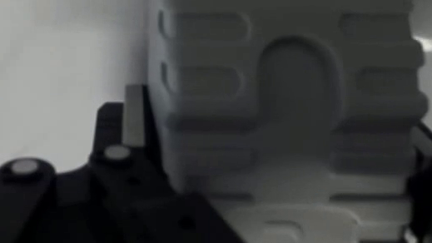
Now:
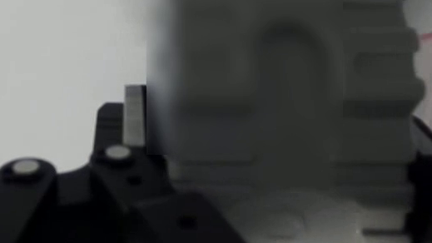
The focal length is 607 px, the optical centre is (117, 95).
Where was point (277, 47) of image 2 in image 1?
moved
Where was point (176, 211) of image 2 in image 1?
on the gripper
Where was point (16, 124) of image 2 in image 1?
out of view
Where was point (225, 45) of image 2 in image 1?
moved
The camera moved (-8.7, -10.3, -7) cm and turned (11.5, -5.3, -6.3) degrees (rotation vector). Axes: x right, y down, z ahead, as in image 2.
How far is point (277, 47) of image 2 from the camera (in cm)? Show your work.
Match in image 1: it moved, so can't triangulate
Estimated depth ≈ 13.6 cm
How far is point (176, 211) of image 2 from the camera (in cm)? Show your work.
Match in image 1: it moves with the camera, so can't triangulate
Estimated depth ≈ 10.1 cm
